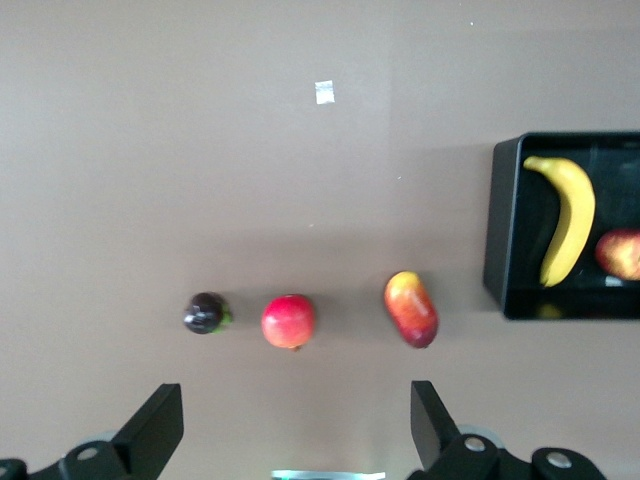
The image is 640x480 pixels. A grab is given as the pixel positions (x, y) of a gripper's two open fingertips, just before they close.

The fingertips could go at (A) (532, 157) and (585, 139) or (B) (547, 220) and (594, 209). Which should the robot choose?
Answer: B

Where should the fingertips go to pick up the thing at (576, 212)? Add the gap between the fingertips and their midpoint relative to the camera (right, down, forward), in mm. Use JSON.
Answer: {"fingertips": [[544, 217], [597, 203]], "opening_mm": 76, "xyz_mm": [361, -49, 559]}

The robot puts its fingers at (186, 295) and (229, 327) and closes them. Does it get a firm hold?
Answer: Yes

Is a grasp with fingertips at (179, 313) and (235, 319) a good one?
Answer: Yes

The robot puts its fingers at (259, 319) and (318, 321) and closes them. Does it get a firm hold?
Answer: Yes

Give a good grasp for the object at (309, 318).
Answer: [[260, 312], [317, 329]]

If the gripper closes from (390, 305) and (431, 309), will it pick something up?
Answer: No

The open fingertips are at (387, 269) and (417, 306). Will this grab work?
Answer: No

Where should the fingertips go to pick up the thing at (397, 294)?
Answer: [[387, 319], [436, 296]]

